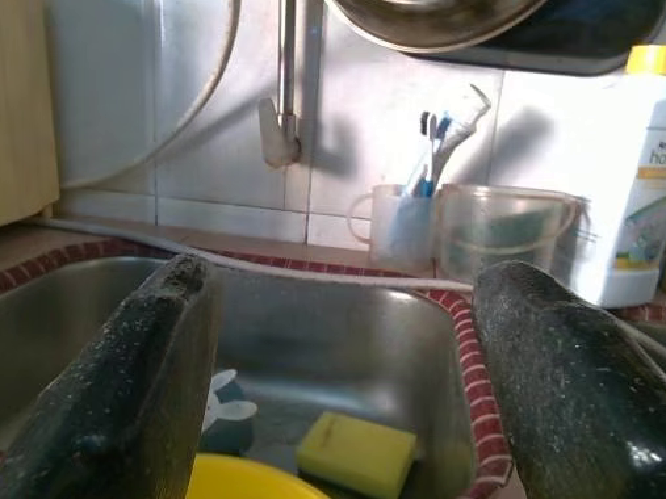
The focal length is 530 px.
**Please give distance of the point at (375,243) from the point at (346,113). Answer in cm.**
14.8 centimetres.

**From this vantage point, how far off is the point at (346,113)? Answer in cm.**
58.2 centimetres.

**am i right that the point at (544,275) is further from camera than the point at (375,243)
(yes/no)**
No.

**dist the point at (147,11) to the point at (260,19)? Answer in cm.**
13.5 centimetres.

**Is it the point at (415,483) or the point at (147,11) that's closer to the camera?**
The point at (415,483).

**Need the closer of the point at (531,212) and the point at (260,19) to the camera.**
The point at (531,212).

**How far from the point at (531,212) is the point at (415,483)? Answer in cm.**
25.6 centimetres.

